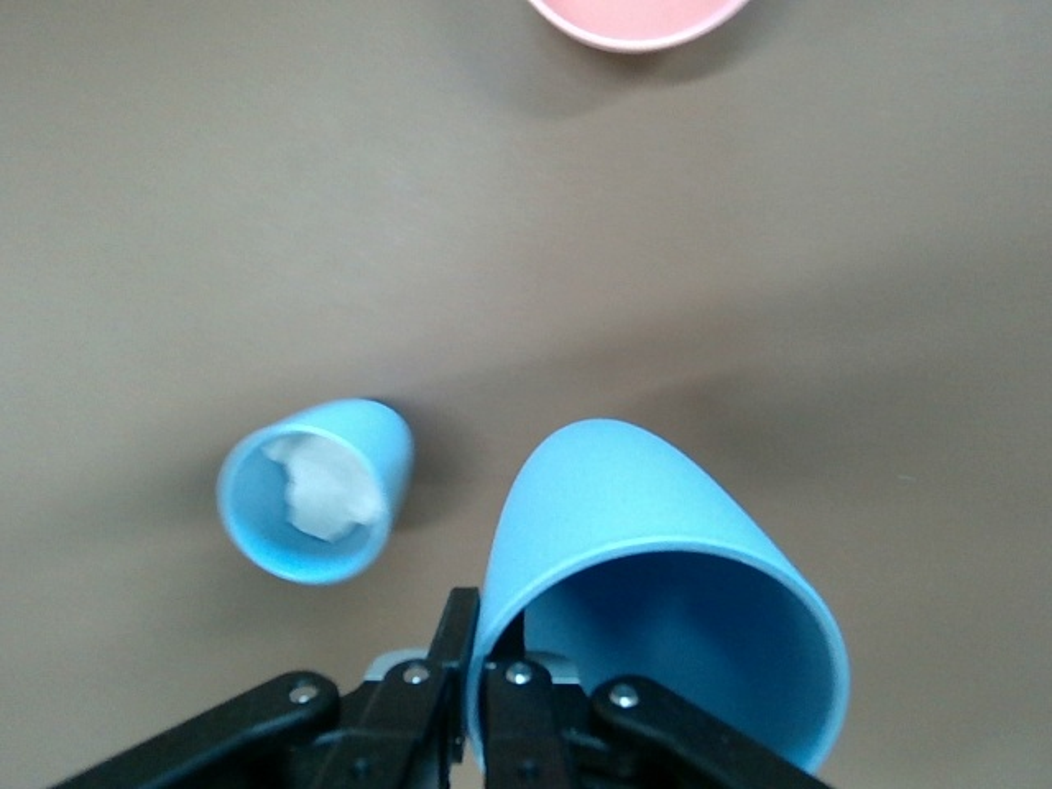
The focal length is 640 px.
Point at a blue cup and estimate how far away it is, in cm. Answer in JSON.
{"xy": [636, 571], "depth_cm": 22.7}
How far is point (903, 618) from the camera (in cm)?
40.9
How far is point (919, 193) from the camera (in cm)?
35.0
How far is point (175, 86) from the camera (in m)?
0.357
